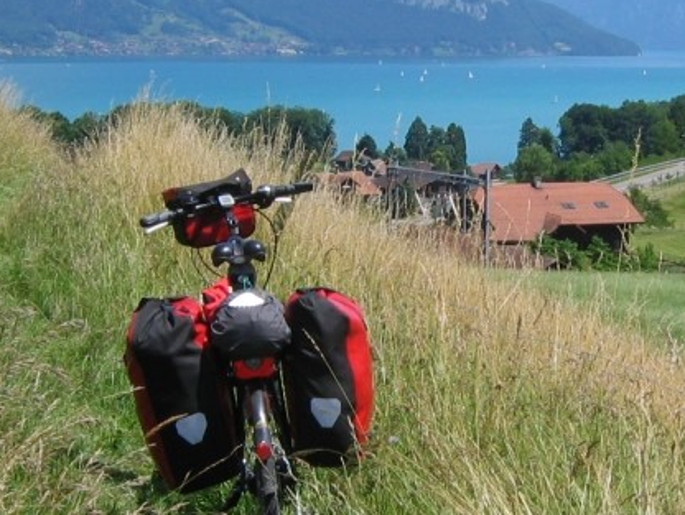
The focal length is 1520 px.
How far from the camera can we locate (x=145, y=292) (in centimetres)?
800

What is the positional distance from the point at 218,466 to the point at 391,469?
0.56 meters

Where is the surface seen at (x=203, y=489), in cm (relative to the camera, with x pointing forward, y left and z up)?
(518, 47, -78)

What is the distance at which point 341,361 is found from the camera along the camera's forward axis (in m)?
4.92

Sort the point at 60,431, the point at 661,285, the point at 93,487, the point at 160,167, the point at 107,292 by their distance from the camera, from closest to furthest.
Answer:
the point at 93,487, the point at 60,431, the point at 107,292, the point at 160,167, the point at 661,285

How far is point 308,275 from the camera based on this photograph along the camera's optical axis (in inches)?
305

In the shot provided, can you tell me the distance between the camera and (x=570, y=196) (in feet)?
106

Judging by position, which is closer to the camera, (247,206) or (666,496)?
(666,496)

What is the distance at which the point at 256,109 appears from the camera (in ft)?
41.0

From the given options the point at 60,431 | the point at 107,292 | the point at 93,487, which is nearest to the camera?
the point at 93,487

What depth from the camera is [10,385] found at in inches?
194

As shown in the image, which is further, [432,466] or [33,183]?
[33,183]

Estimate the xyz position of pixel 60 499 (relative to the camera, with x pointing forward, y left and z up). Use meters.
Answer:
(4.04, 0.73, -0.63)

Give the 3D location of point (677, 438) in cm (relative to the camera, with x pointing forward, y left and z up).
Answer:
(456, -102, -55)

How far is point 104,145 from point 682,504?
7.92m

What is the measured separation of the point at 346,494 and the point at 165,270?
3384 millimetres

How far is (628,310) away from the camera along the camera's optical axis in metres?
10.4

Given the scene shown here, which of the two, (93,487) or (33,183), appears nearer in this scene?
(93,487)

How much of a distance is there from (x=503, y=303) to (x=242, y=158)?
13.6ft

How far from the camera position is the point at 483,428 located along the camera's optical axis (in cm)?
514

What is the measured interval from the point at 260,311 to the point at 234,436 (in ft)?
1.37

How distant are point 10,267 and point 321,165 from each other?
266 centimetres

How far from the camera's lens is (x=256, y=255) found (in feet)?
17.5
